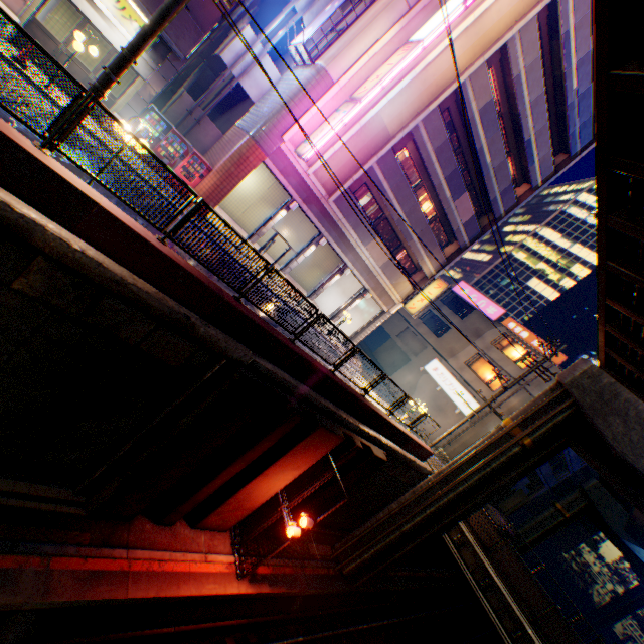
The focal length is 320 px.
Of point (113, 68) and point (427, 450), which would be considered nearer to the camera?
point (113, 68)

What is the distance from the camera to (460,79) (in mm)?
16719

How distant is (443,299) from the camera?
3538cm

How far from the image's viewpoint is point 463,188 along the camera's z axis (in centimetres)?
2081

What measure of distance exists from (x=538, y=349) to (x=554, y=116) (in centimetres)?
1712

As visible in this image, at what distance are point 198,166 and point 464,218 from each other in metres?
17.2

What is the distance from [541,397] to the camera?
588 inches

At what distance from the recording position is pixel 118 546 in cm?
898

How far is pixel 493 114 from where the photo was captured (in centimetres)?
1861

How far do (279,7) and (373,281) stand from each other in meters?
21.4

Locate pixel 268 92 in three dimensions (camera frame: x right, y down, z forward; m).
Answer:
(-3.09, -13.20, 18.48)

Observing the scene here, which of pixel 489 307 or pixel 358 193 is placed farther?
pixel 489 307

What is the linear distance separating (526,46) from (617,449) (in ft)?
65.8

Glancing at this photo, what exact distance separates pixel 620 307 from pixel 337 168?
1370cm

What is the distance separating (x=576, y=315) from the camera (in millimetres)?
52562

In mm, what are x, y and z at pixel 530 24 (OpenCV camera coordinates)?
(10719, -15266, 16531)

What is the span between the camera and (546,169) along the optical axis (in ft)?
73.3

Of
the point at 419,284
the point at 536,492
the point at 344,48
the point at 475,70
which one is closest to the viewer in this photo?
the point at 344,48

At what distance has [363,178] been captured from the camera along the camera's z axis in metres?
19.5

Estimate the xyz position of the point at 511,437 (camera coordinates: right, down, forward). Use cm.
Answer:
(879, 534, 1491)

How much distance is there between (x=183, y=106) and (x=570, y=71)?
2224 cm

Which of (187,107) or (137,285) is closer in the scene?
(137,285)

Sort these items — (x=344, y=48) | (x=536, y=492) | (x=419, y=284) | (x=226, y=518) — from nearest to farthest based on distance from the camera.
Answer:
(x=226, y=518)
(x=344, y=48)
(x=419, y=284)
(x=536, y=492)
